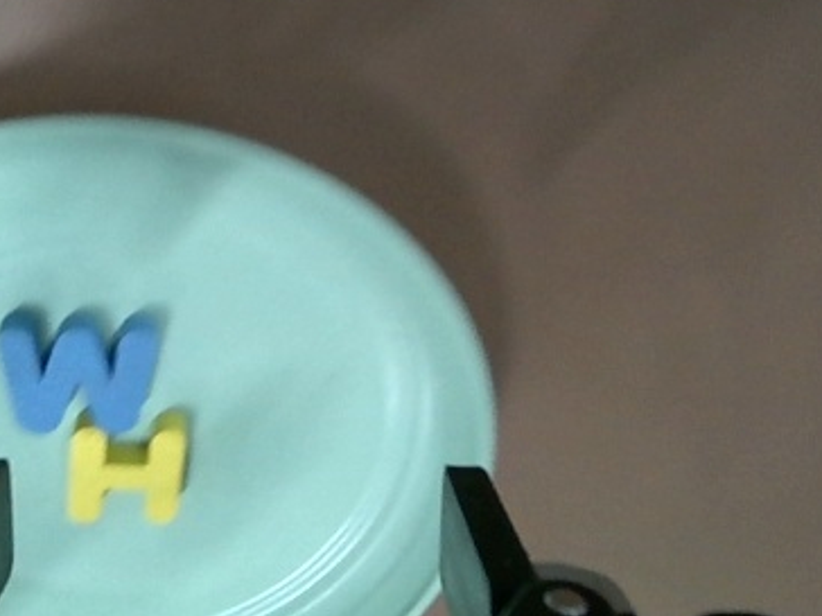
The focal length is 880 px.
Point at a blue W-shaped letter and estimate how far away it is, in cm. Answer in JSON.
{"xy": [77, 364], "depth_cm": 21.7}
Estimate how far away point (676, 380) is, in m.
0.258
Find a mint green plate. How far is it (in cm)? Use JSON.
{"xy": [299, 296], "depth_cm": 22.3}
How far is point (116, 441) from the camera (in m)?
0.234
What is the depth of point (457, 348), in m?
0.213
